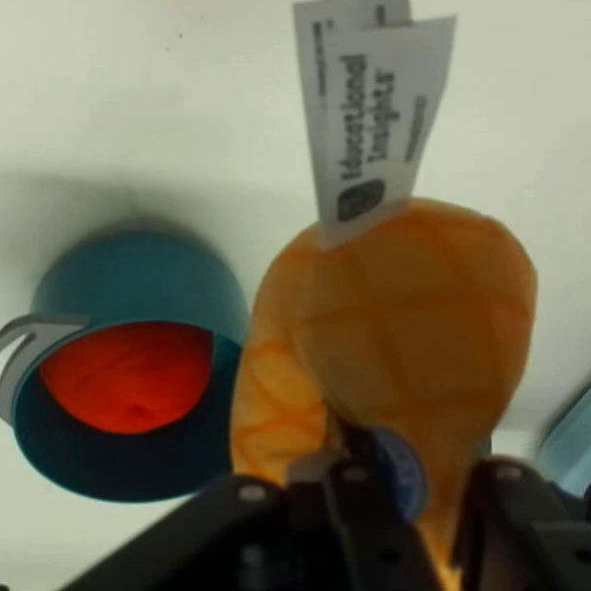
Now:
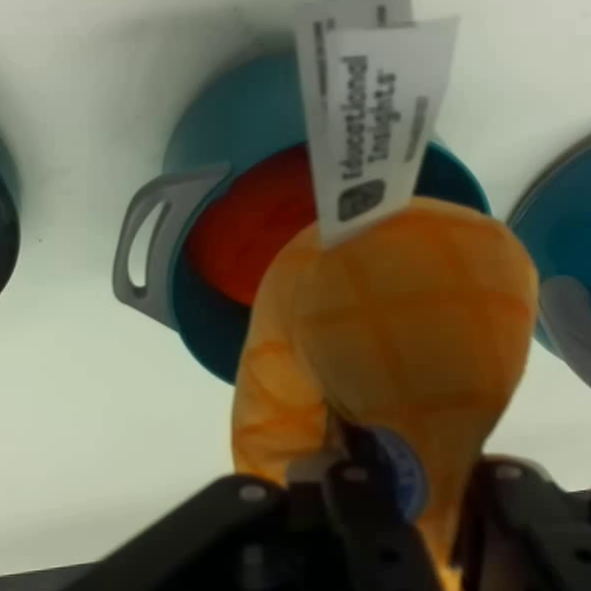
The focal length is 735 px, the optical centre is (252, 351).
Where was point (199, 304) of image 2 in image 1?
[38, 415]
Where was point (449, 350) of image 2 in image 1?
moved
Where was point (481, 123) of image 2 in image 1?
hidden
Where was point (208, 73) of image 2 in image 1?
[94, 227]
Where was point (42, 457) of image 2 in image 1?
out of view
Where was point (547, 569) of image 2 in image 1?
on the gripper
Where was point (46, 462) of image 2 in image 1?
out of view
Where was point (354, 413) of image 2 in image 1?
on the gripper
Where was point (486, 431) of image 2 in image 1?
on the gripper
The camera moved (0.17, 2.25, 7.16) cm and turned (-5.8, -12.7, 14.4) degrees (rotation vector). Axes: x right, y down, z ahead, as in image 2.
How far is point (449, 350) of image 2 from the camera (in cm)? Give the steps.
Same point in image 1: it moved, so can't triangulate
Estimated depth ≈ 14.3 cm
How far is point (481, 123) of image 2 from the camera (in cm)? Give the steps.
Same point in image 1: hidden, so can't triangulate
Estimated depth ≈ 31.1 cm
